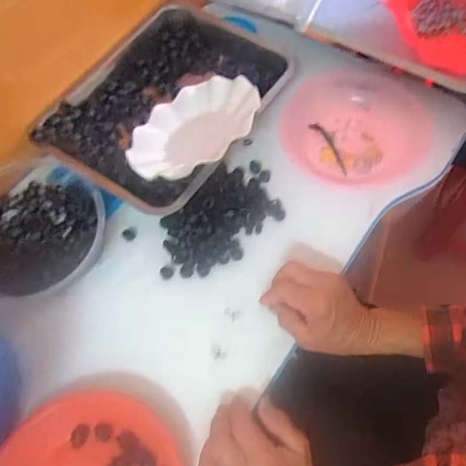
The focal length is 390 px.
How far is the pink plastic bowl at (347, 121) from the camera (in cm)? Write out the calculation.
Endpoints: (278, 128), (433, 128)
True size ≈ 21.9 cm
Size in the image = 433 − 278 = 155 px
Distance = focal length × true size / size in the image = 390 × 21.9 / 155 = 55.1 cm
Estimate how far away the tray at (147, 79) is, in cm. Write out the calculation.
Endpoints: (227, 24), (96, 184)
True size ≈ 28.8 cm
Size in the image = √((227 − 96)² + (184 − 24)²) = 207 px
Distance = focal length × true size / size in the image = 390 × 28.8 / 207 = 54.3 cm
